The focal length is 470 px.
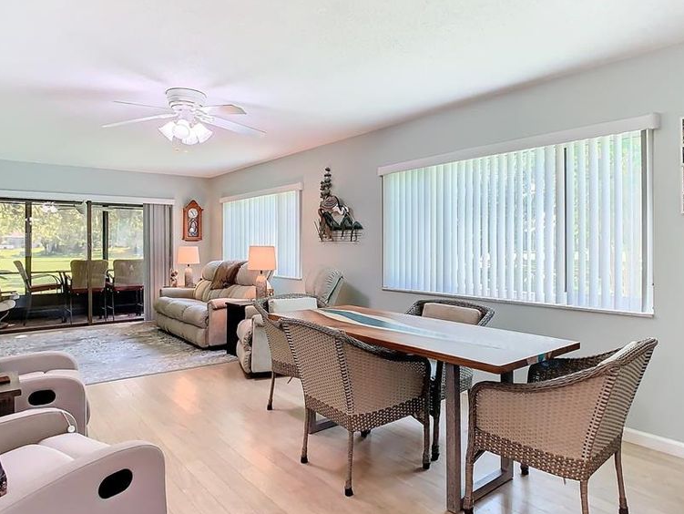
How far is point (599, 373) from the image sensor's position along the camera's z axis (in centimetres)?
167

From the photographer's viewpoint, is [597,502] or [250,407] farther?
[250,407]

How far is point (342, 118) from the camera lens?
14.3 feet

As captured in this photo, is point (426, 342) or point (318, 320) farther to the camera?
point (318, 320)

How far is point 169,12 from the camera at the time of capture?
2.34 m

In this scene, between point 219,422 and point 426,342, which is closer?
point 426,342

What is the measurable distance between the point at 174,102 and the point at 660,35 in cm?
315

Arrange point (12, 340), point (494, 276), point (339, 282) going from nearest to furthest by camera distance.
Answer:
1. point (494, 276)
2. point (339, 282)
3. point (12, 340)

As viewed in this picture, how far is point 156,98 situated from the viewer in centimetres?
372

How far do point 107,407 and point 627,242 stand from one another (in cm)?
382

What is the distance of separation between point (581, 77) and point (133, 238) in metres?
6.82

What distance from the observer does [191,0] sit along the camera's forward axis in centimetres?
223

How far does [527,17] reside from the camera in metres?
2.34

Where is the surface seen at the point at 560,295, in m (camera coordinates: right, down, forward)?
(1.54, 0.27, 3.23)

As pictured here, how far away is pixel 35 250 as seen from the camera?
22.8 ft

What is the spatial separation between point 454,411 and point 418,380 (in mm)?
343

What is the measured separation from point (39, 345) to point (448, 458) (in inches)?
216

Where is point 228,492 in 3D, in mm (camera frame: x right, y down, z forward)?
(-559, 1165, 2351)

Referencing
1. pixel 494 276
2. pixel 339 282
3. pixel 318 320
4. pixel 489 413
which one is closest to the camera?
pixel 489 413

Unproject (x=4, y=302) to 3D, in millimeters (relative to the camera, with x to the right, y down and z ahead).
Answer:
(-4614, 618, 6627)

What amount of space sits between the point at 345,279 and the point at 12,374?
342 cm

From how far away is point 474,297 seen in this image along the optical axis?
3.83m

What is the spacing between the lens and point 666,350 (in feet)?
8.94
